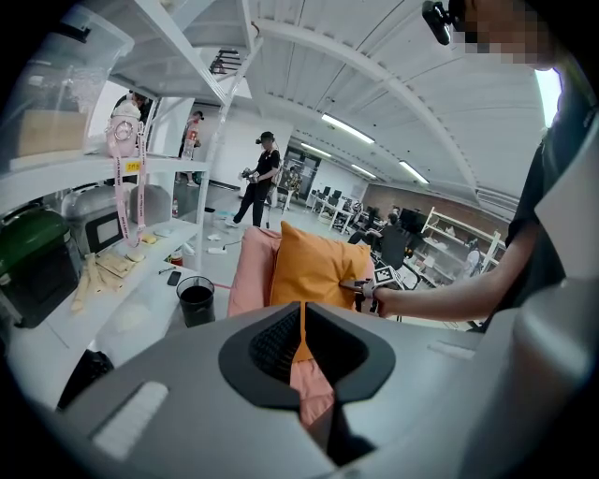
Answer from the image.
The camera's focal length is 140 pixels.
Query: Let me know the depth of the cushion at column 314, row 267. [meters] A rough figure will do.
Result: Approximately 0.44 m.
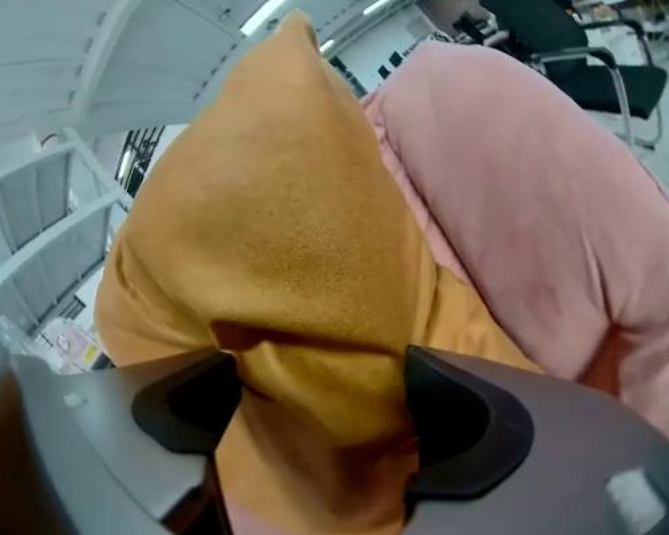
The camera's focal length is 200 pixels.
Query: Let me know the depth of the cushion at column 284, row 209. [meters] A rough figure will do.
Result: Approximately 0.07 m.
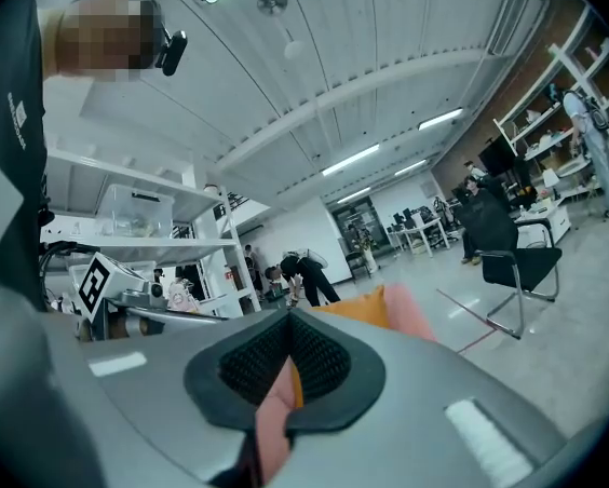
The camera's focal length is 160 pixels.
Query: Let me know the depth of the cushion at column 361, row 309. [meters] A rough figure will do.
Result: Approximately 0.52 m.
